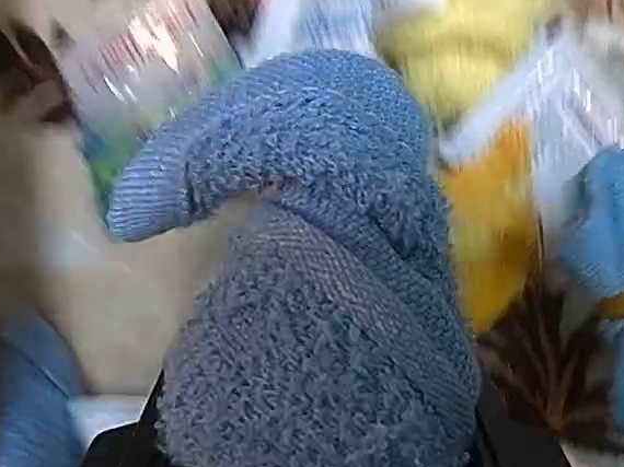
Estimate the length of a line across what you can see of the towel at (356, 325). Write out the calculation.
Actual size ≈ 4.3 cm
Edges: (169, 351), (459, 312)
Size in pixels = sqrt((459 - 169)^2 + (351 - 312)^2) = 293 px
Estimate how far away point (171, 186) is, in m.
0.11
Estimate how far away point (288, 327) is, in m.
0.09
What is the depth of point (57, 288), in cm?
20.2
